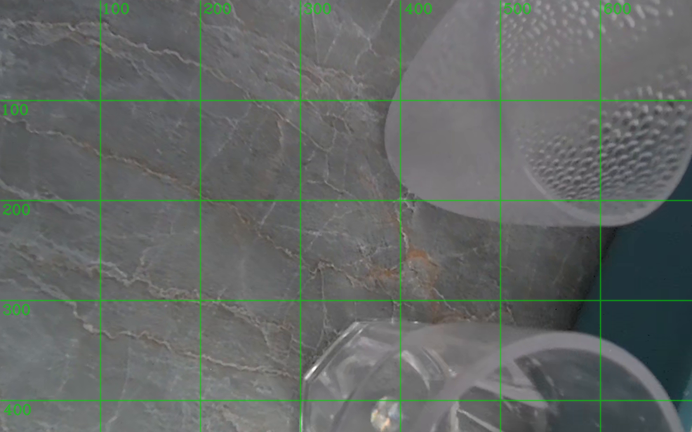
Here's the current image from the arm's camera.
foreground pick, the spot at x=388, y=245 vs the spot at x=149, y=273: the spot at x=149, y=273
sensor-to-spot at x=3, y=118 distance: 14cm
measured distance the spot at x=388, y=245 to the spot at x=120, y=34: 11cm
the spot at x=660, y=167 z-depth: 13cm
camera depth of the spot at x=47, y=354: 14cm
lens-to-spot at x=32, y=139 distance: 14cm
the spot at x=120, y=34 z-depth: 15cm
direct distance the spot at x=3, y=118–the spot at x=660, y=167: 19cm
